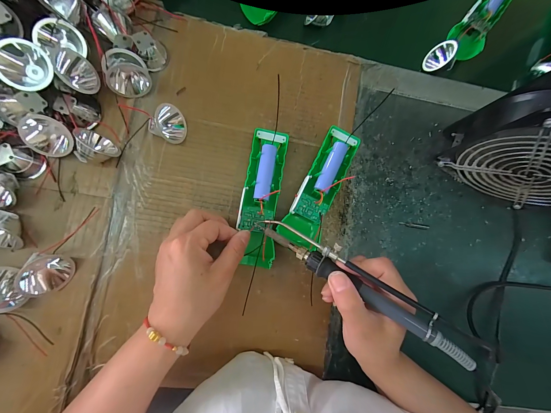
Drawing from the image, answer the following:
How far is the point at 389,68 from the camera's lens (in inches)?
13.09

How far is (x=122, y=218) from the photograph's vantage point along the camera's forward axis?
0.913ft

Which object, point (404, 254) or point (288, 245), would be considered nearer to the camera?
point (288, 245)

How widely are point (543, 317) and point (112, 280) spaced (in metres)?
0.589

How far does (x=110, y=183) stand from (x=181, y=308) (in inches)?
6.67

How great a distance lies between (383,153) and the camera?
1.085 feet

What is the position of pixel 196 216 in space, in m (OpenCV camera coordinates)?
(-0.079, 0.010, 0.249)

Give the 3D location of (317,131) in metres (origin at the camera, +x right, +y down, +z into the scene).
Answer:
(0.053, -0.096, 0.317)

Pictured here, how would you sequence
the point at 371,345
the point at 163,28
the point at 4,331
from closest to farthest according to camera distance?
1. the point at 371,345
2. the point at 4,331
3. the point at 163,28

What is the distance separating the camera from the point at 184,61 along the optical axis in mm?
305

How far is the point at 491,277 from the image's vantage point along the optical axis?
327 mm

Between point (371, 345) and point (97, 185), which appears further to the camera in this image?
point (97, 185)

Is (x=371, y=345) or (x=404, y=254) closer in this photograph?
(x=371, y=345)

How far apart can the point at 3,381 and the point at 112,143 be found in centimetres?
24.8

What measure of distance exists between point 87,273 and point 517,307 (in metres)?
0.599

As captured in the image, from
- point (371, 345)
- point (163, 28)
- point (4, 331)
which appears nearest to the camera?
point (371, 345)

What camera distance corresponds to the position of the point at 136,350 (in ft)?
0.640

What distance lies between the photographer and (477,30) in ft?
1.050

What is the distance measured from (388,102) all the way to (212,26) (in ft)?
0.799

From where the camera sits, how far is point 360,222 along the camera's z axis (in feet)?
1.063

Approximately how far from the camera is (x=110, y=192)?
10.88 inches

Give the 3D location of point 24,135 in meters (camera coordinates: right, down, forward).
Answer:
(-0.241, -0.068, 0.240)

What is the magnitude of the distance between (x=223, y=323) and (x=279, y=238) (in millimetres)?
122
